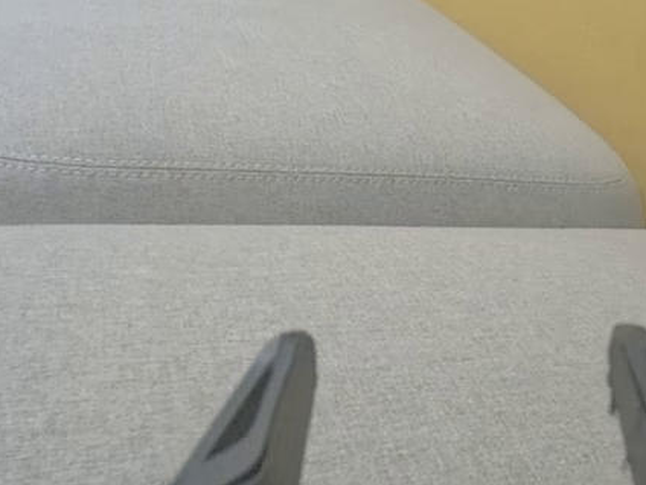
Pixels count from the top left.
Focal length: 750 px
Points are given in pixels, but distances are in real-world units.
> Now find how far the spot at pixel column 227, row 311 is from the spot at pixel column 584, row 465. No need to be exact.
14 centimeters.
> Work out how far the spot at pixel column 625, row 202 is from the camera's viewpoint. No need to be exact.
62 centimeters.
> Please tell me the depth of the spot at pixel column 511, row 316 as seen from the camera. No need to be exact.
30 centimeters.
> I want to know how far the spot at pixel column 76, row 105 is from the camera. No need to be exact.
53 centimeters.
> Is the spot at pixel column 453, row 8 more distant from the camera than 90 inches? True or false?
False.
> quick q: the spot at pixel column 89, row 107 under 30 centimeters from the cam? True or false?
False.
